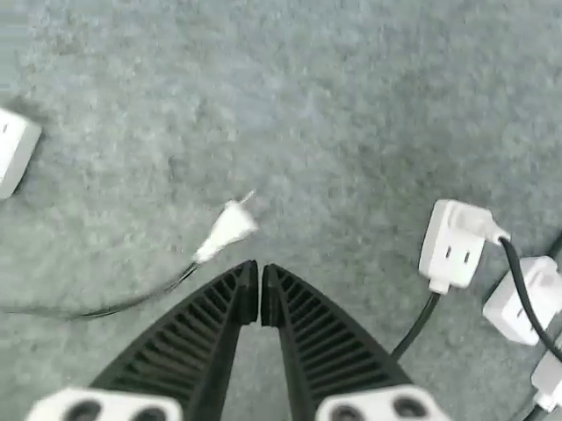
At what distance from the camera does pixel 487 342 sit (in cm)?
26.0

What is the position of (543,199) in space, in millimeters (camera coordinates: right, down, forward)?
(170, -8, 265)

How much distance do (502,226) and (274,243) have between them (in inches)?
5.95

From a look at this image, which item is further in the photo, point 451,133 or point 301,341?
point 451,133

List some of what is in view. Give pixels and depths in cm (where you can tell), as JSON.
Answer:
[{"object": "socket block", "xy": [11, 151]}, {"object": "plug", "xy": [227, 227], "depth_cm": 25.2}]

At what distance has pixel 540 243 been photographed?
26.4 cm

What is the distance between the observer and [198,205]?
251 millimetres

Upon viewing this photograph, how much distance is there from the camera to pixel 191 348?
0.090m

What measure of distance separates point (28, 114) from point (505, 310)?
31.7cm

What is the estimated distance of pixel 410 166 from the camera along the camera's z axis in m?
0.259

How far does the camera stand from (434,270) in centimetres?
24.0

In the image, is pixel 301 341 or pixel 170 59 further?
pixel 170 59

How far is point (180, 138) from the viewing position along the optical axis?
25.1 cm

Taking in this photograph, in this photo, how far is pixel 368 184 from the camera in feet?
0.844

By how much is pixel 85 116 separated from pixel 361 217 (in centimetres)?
18.6

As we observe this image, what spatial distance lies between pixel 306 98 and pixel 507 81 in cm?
13.5

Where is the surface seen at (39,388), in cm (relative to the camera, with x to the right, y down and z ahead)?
(-15.3, 10.9, 24.1)
